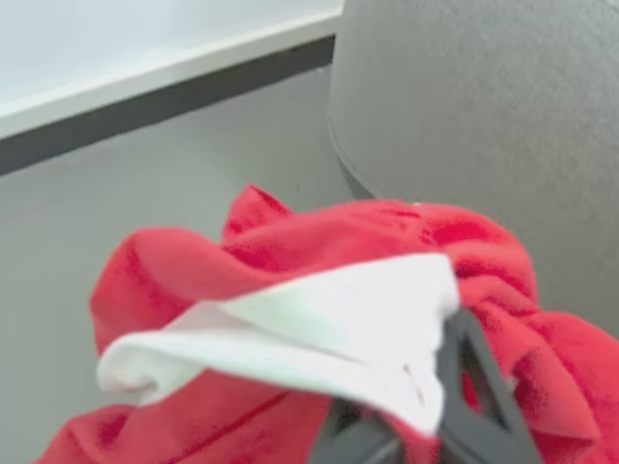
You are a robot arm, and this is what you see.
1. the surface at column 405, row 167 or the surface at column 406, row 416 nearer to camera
The surface at column 406, row 416 is closer to the camera.
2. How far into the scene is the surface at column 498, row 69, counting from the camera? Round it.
The depth is 16 inches.
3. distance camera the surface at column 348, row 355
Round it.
About 3 inches.
